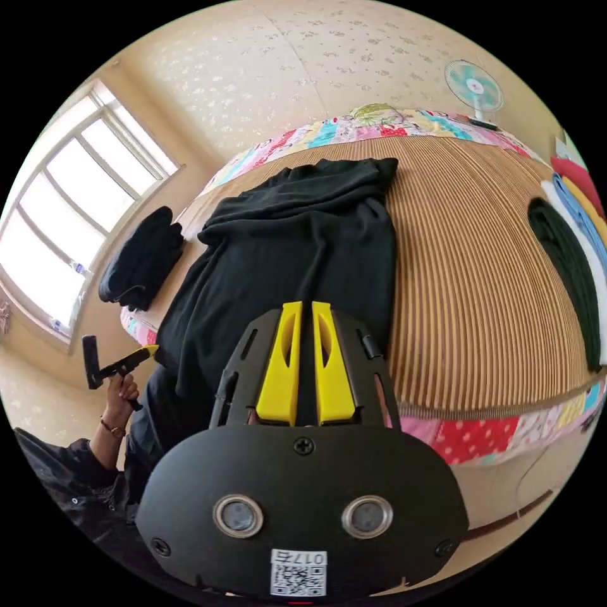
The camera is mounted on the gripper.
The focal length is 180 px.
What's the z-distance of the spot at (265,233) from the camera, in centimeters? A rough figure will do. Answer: 34 centimeters.
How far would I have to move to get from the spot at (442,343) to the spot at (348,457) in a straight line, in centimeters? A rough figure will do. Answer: 19 centimeters.
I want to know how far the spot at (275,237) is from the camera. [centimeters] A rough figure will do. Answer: 33 centimeters.
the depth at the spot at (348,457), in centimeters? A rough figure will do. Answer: 4 centimeters.
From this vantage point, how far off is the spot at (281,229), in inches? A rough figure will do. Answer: 13 inches.
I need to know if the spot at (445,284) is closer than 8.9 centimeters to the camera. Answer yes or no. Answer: No.
